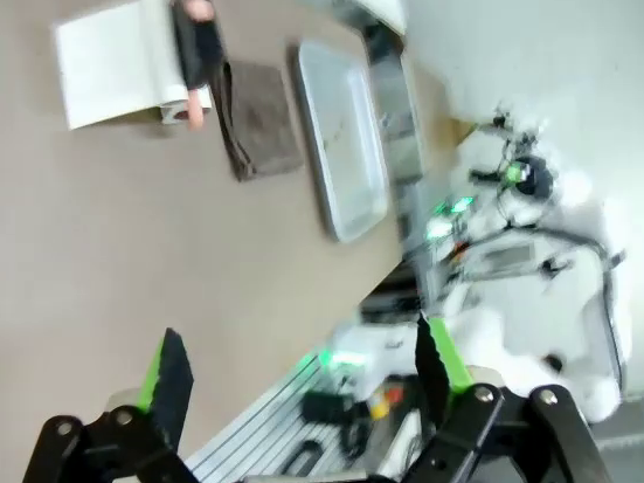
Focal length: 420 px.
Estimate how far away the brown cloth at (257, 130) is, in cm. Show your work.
True size ≈ 16.4 cm
Edges: (241, 62), (268, 174)
Size in the image = sqrt((268 - 241)^2 + (174 - 62)^2) = 115 px
Distance from the camera = focal length * true size / size in the image = 420 * 16.4 / 115 = 59.9 cm
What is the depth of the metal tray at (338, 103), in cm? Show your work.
True size ≈ 37.7 cm
Edges: (328, 46), (363, 234)
Size in the image = sqrt((363 - 328)^2 + (234 - 46)^2) = 191 px
Distance from the camera = focal length * true size / size in the image = 420 * 37.7 / 191 = 82.9 cm
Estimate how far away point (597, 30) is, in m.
2.63
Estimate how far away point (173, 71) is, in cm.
32.3
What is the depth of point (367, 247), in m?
0.89
